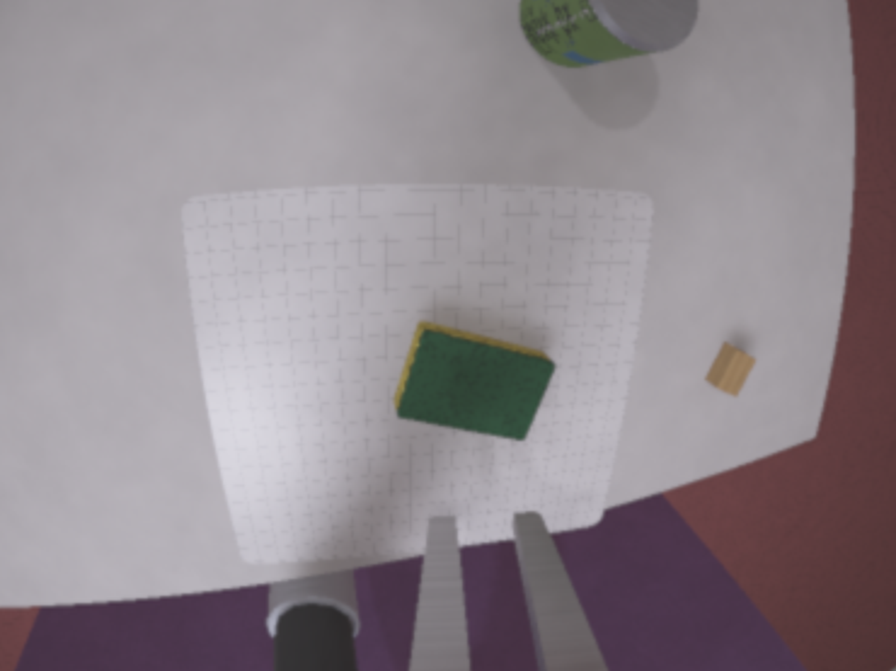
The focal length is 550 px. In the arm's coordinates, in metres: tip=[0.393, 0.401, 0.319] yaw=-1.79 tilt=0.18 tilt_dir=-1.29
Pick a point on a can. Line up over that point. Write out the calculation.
Can: pixel (611, 1)
Going straight down, the gripper lands at: (379, 271)
Offset right in the image ≈ 0.114 m
Offset up in the image ≈ 0.170 m
Image right, in the arm's axes = (cos(yaw), sin(yaw)) = (cos(-1.79), sin(-1.79)) = (-0.217, -0.976)
Image up, in the arm's axes = (-sin(yaw), cos(yaw)) = (0.976, -0.217)
Move = offset right × image right + offset up × image up = 0.114 × (-0.217, -0.976) + 0.170 × (0.976, -0.217) = (0.141, -0.148) m
Goal = tip + move = (0.393, 0.401) + (0.141, -0.148) = (0.534, 0.253) m
Length of the move = √(0.141² + (-0.148)²) = 0.204 m
Already lined up (within 0.02 m)? 0.204 ≥ 0.02, so no
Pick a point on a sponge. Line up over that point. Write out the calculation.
Sponge: pixel (471, 381)
Going straight down, the gripper lands at: (379, 271)
Offset right in the image ≈ 0.061 m
Offset up in the image ≈ -0.079 m
Image right, in the arm's axes = (cos(yaw), sin(yaw)) = (cos(-1.79), sin(-1.79)) = (-0.217, -0.976)
Image up, in the arm's axes = (-sin(yaw), cos(yaw)) = (0.976, -0.217)
Move = offset right × image right + offset up × image up = 0.061 × (-0.217, -0.976) + (-0.079) × (0.976, -0.217) = (-0.090, -0.042) m
Goal = tip + move = (0.393, 0.401) + (-0.090, -0.042) = (0.303, 0.359) m
Length of the move = √((-0.090)² + (-0.042)²) = 0.099 m
Already lined up (within 0.02 m)? 0.099 ≥ 0.02, so no
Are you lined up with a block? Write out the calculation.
Block: pixel (730, 369)
Going straight down, the gripper lands at: (379, 271)
Offset right in the image ≈ 0.310 m
Offset up in the image ≈ -0.096 m
Image right, in the arm's axes = (cos(yaw), sin(yaw)) = (cos(-1.79), sin(-1.79)) = (-0.217, -0.976)
Image up, in the arm's axes = (-sin(yaw), cos(yaw)) = (0.976, -0.217)
Move = offset right × image right + offset up × image up = 0.310 × (-0.217, -0.976) + (-0.096) × (0.976, -0.217) = (-0.161, -0.282) m
Goal = tip + move = (0.393, 0.401) + (-0.161, -0.282) = (0.232, 0.119) m
Length of the move = √((-0.161)² + (-0.282)²) = 0.325 m
Lined up (within 0.02 m)? 0.325 ≥ 0.02, so no
